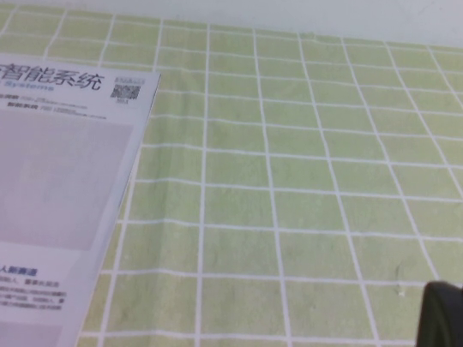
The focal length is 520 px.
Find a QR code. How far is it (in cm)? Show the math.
Position in the image: (121, 91)
Opposite edges: (112, 91), (138, 92)
Apparent span = √((138 - 112)² + (92 - 91)²) = 26 px
Physical span ≈ 2.1 cm
Distance from the camera = focal length · physical span / apparent span = 520 · 2.1 / 26 = 42.0 cm
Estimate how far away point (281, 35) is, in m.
0.576
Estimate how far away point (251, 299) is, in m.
0.299
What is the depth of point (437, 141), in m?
0.456
